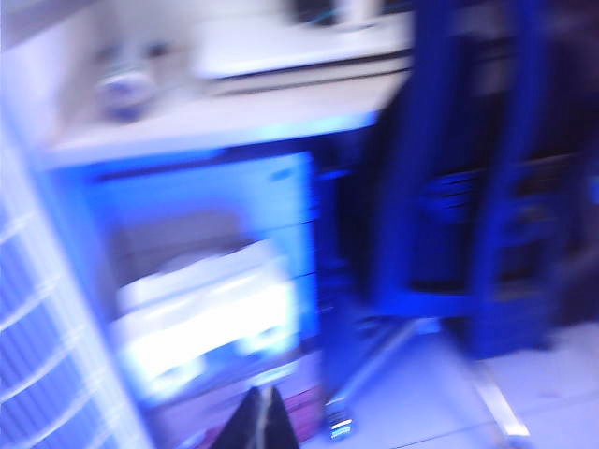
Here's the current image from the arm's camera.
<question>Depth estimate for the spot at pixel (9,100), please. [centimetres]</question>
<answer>54.2 cm</answer>
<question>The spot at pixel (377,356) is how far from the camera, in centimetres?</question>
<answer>98.9 cm</answer>
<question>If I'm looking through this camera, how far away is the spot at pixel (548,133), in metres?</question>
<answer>0.591 m</answer>
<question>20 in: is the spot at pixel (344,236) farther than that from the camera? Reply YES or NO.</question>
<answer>YES</answer>
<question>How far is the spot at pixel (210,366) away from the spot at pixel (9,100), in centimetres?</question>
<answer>50.4 cm</answer>
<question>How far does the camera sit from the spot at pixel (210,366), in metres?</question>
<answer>0.753 m</answer>
